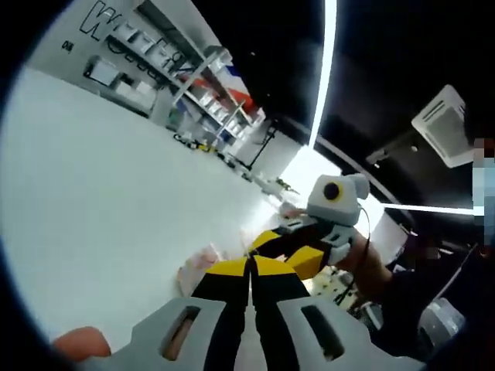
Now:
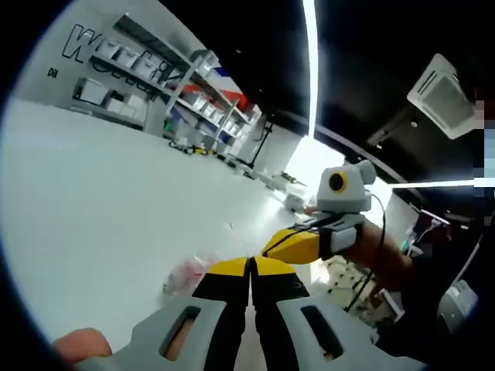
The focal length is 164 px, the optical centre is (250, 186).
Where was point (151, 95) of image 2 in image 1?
[160, 84]
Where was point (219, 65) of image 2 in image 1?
[231, 64]
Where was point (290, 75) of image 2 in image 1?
[299, 84]
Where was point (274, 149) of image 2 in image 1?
[273, 154]
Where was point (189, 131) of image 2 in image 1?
[191, 124]
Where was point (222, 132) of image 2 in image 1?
[224, 131]
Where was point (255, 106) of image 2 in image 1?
[260, 109]
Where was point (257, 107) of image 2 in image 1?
[262, 110]
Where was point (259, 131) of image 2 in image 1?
[261, 135]
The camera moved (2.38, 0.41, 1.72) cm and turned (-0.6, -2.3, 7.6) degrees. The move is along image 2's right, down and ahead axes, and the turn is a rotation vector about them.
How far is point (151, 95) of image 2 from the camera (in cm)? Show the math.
Same point in image 1: (160, 84)
Lens distortion: too large to triangulate
Estimated depth ≈ 197.2 cm
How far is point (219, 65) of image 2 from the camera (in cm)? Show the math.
Same point in image 1: (231, 64)
Lens distortion: too large to triangulate
Estimated depth ≈ 284.1 cm
